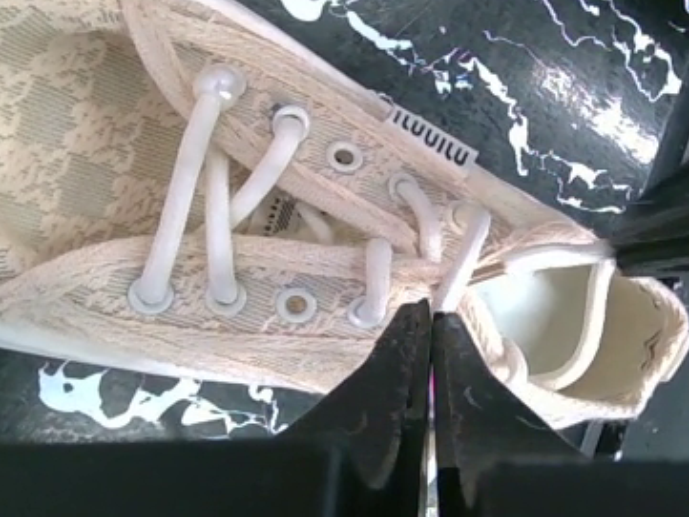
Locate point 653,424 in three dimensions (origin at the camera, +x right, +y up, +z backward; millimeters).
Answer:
(148, -80, -343)

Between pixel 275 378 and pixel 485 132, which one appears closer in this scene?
pixel 275 378

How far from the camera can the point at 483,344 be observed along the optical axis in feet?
0.581

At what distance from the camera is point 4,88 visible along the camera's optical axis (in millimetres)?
158

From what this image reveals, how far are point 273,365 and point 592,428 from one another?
0.214 meters

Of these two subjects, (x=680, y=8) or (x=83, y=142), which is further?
(x=680, y=8)

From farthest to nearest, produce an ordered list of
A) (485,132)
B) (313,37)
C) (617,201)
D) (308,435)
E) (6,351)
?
1. (617,201)
2. (485,132)
3. (313,37)
4. (6,351)
5. (308,435)

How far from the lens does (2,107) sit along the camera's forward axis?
159mm

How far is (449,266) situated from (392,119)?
4.1 cm

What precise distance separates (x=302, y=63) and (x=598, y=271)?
94mm

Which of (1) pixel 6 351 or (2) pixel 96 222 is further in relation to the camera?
(1) pixel 6 351

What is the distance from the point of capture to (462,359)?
0.113 metres

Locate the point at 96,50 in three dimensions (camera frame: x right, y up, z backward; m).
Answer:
(-0.054, 0.046, -0.170)

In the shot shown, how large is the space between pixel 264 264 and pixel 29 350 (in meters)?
0.053

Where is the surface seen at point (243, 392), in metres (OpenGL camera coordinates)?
(-0.031, -0.041, -0.239)

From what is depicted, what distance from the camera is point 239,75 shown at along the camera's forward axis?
16.5 centimetres

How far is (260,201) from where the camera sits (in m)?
0.165

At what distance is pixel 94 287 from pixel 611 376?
13.9 centimetres

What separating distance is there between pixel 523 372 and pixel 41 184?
120 millimetres

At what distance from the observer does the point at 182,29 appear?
0.538ft

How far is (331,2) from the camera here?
0.232 m

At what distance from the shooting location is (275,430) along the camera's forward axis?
0.813 feet

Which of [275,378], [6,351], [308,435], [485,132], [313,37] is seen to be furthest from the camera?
[485,132]
